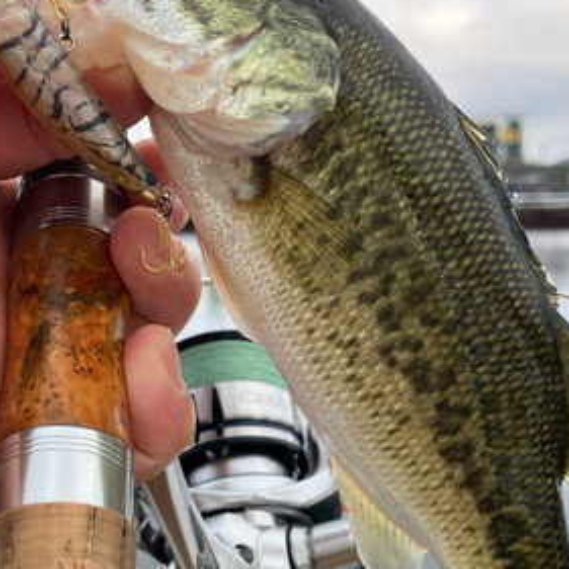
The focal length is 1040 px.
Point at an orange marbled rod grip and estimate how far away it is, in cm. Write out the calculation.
Pixel: (65, 337)
Endpoints: (65, 227), (65, 424)
Apparent span = 424 - 227 = 197 px
Real span ~ 3.9 cm
Distance from the camera = focal length * real span / apparent span = 1040 * 3.9 / 197 = 20.6 cm
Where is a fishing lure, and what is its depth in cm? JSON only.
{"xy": [57, 82], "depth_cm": 18.8}
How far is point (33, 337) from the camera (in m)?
0.203
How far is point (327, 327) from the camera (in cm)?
23.7
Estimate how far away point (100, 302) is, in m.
0.216
